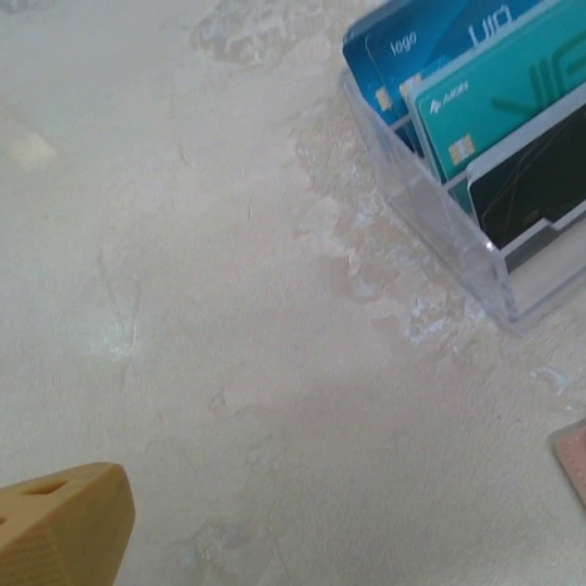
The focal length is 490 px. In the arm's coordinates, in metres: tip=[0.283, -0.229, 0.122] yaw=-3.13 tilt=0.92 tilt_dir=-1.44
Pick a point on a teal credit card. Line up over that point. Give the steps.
Teal credit card: at (505, 81)
Going straight down, the gripper lands at: (411, 509)
Gap right in the picture: about 0.048 m
Gap up in the picture: about 0.153 m
Picture right, in the arm's axes = (cos(yaw), sin(yaw)) = (cos(-3.13), sin(-3.13)) = (-1.000, -0.012)
Picture up, in the arm's axes = (-sin(yaw), cos(yaw)) = (0.012, -1.000)
Move = gap right * picture right + gap up * picture up = 0.048 * (-1.000, -0.012) + 0.153 * (0.012, -1.000) = (-0.046, -0.154) m
Goal = tip + move = (0.283, -0.229) + (-0.046, -0.154) = (0.237, -0.383) m
Length of the move = sqrt((-0.046)^2 + (-0.154)^2) = 0.161 m
Lined up already (within 0.02 m)? 0.161 >= 0.02, so no
